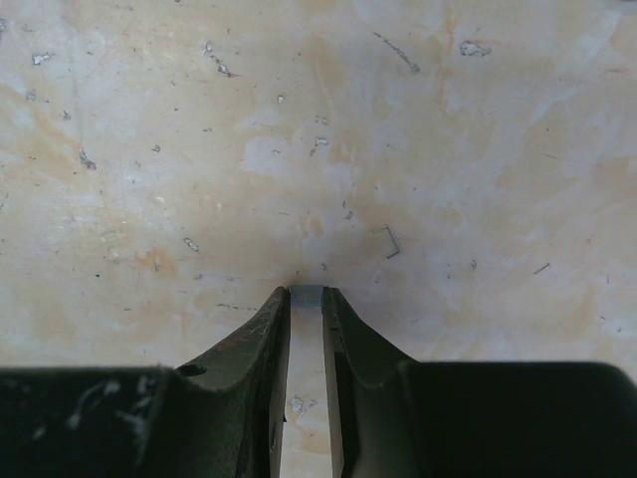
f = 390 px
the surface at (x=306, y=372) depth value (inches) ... 6.6
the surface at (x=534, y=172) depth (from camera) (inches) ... 5.6
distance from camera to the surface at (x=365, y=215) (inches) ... 5.6
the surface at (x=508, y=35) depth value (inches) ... 4.9
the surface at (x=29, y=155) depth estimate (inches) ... 4.9
